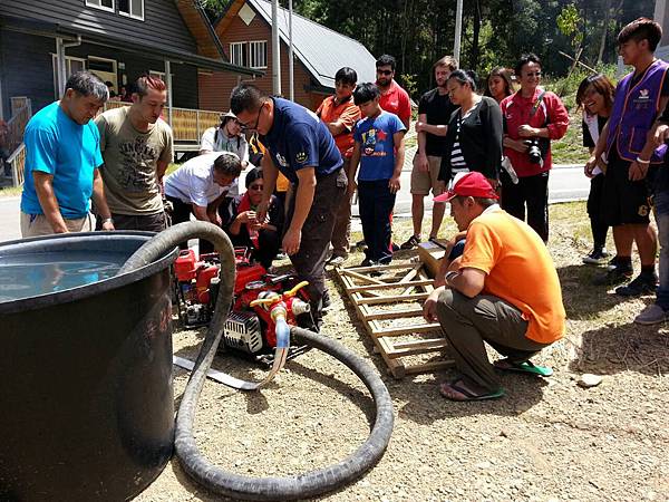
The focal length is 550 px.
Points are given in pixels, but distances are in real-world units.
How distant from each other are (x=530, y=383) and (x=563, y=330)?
0.45 metres

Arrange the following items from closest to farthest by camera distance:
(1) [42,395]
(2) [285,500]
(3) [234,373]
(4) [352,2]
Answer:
1. (1) [42,395]
2. (2) [285,500]
3. (3) [234,373]
4. (4) [352,2]

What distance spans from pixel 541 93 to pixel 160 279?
3927 millimetres

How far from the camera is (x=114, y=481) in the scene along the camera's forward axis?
2117 millimetres

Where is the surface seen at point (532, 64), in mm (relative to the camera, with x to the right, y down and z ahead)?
(1714, -1618, 4746)

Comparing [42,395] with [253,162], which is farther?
[253,162]

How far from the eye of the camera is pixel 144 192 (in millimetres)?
4293

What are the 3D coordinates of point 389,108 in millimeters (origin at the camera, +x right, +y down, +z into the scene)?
(602, -1550, 5973)

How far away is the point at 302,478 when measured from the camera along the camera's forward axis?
2.27 meters

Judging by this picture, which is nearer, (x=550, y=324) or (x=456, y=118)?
(x=550, y=324)

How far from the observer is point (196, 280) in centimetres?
399

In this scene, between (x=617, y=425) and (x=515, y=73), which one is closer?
(x=617, y=425)

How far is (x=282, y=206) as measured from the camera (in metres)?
5.12

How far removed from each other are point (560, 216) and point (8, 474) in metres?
6.72

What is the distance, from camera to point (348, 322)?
4.23 m

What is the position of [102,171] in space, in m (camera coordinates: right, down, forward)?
(-1.76, -0.60, 4.15)

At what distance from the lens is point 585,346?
363 cm

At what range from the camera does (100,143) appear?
158 inches

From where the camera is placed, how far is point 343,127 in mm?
5633

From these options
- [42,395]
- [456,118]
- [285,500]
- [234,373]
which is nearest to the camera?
[42,395]

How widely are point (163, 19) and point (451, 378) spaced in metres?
19.4

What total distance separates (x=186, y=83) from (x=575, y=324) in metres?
19.5

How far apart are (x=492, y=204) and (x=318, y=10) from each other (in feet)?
160
